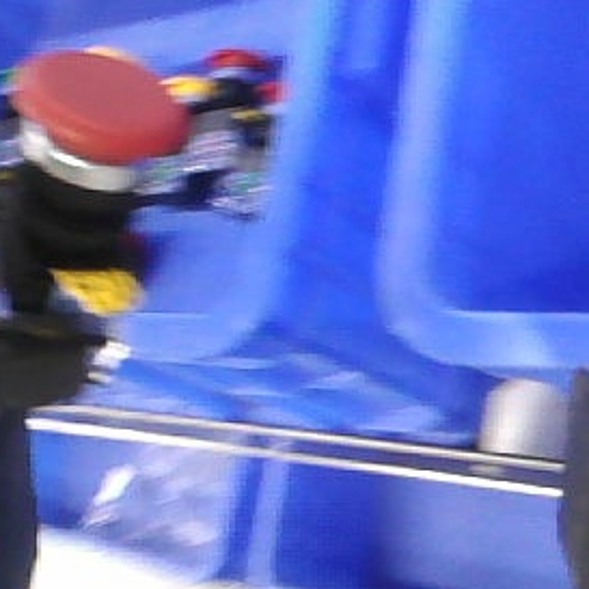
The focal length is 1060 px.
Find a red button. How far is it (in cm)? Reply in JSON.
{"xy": [102, 106], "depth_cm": 22.8}
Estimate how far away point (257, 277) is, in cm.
34.2
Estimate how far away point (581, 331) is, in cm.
26.6
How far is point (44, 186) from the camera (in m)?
0.236
